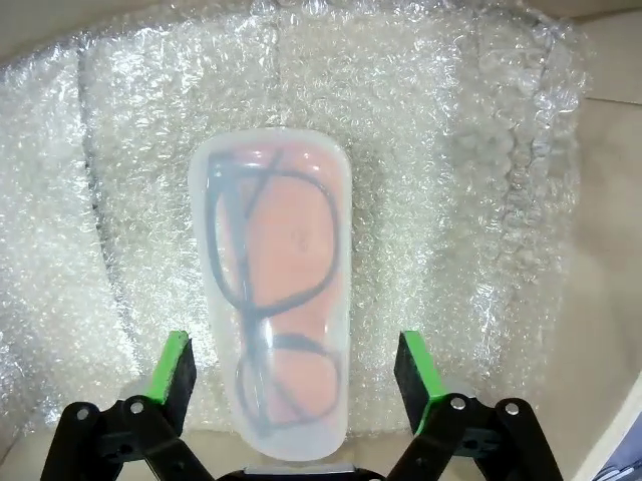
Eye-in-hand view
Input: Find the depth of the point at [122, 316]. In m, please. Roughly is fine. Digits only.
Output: 0.17
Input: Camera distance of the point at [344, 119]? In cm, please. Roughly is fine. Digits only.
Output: 14
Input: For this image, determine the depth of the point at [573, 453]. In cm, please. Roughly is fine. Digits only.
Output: 12
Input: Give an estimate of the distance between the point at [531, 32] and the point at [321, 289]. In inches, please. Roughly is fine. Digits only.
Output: 5
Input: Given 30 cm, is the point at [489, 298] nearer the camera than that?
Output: yes
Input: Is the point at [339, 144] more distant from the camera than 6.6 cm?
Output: yes
